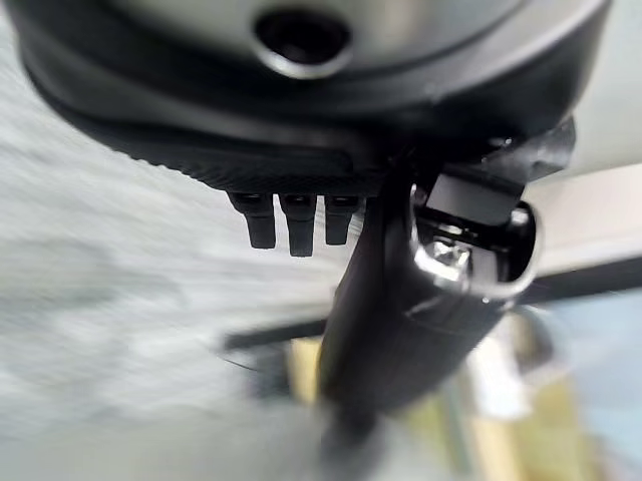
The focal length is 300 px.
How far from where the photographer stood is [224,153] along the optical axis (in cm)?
6.1

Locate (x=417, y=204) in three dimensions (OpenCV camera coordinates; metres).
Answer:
(0.016, -0.009, 0.058)

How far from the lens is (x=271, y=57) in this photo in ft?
0.150

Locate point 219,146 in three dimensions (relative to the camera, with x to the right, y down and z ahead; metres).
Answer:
(-0.022, -0.020, 0.059)

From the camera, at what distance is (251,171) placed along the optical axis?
71 mm

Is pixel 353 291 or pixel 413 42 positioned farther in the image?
pixel 353 291

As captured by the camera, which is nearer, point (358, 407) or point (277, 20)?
point (277, 20)

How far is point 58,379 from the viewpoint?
0.221m

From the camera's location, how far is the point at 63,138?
243 millimetres

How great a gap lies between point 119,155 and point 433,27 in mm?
323

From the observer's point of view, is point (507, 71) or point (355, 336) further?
point (355, 336)

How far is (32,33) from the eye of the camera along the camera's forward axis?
4.2 cm

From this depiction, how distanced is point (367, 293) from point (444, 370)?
0.024m

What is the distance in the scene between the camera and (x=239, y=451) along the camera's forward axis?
0.326 m

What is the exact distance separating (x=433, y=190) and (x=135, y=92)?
53 mm

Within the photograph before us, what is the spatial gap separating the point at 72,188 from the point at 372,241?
0.290 m

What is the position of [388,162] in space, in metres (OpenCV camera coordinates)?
(0.011, -0.019, 0.064)

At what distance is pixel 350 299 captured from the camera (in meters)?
0.068

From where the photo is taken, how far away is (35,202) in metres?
0.225

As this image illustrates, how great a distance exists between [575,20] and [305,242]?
13.2 cm

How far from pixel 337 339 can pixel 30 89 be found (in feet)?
1.027
